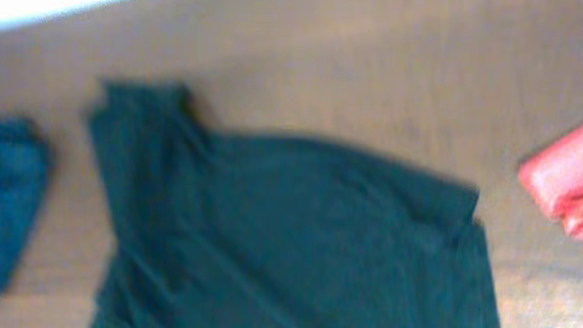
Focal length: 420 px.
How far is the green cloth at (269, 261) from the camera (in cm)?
46.5
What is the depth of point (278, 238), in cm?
45.4
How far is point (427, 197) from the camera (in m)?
0.41
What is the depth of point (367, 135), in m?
0.45
